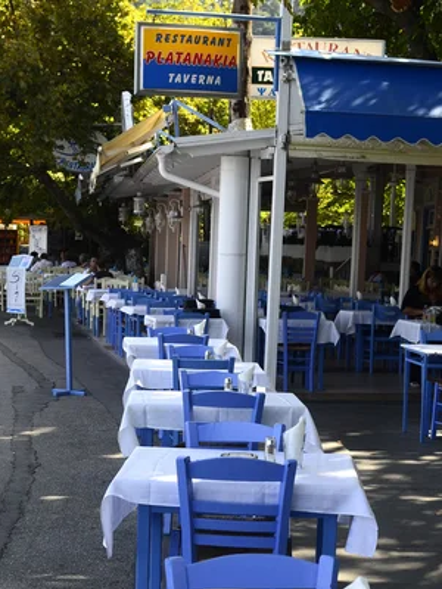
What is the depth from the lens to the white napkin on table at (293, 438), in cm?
601.2
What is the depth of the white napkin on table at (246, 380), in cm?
857.8
